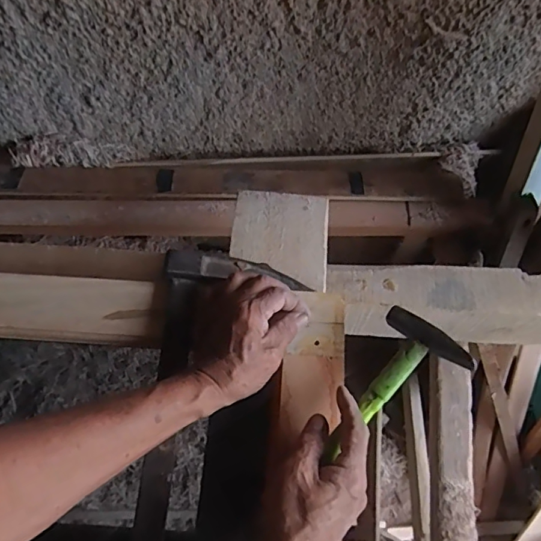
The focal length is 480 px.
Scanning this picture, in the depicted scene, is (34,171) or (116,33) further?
(34,171)

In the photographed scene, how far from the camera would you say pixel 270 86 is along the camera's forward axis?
2.341ft

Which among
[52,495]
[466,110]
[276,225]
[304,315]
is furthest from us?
[466,110]

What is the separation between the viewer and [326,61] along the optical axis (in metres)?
0.672

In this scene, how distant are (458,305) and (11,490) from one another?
1.648 feet

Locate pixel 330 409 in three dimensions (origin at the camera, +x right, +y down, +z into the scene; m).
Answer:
(0.058, 0.135, 0.466)

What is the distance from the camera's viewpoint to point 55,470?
34.4 cm

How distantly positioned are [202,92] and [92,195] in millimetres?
239

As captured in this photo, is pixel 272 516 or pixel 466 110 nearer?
pixel 272 516

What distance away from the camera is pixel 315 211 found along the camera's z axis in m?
0.589

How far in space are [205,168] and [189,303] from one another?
0.349m

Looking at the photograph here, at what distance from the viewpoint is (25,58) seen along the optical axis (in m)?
0.668

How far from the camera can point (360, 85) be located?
0.709 m

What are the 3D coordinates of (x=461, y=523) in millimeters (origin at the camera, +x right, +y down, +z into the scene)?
(240, 317, 598)

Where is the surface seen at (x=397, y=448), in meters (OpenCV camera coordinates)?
(0.293, 0.412, 1.105)

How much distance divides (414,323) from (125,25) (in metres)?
0.521

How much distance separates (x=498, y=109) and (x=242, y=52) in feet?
1.339

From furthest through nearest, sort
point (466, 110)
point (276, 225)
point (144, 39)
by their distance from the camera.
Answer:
point (466, 110)
point (144, 39)
point (276, 225)

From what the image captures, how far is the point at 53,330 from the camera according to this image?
0.511 metres

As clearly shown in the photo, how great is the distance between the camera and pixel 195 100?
73.8 cm

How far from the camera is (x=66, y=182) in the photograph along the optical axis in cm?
76.3

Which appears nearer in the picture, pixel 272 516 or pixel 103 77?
pixel 272 516

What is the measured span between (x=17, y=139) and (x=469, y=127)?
29.84 inches
